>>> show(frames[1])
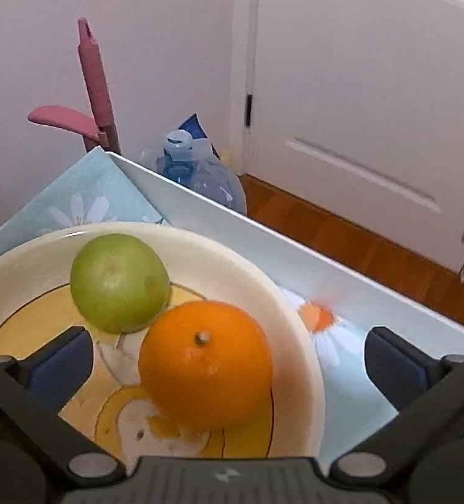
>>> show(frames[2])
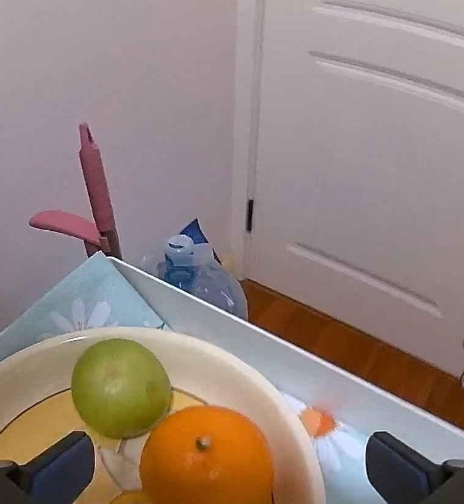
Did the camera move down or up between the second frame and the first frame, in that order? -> Down
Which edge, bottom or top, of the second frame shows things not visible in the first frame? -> Top
